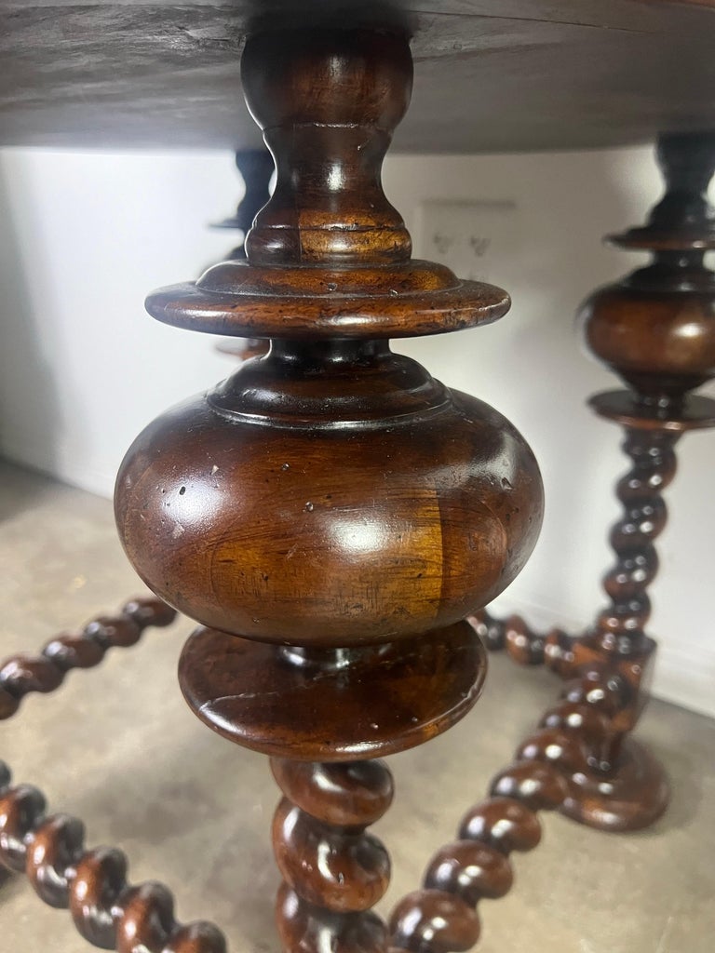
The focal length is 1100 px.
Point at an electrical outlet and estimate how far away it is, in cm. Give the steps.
Location: (468, 236)
Edges: (417, 227), (515, 245)
Span in pixels = sqrt((515 - 417)^2 + (245 - 227)^2) = 100 px
Real span: about 11.7 cm
Distance = focal length * real span / span in pixels = 1100 * 11.7 / 100 = 128.7 cm
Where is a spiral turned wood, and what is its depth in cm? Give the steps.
Location: (636, 540)
Edges: (619, 651), (653, 431)
Span in pixels = sqrt((653 - 619)^2 + (651 - 431)^2) = 223 px
Real span: about 22.4 cm
Distance = focal length * real span / span in pixels = 1100 * 22.4 / 223 = 110.5 cm
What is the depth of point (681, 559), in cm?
126.1
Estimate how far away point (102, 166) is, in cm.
165.9
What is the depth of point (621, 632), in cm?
112.6
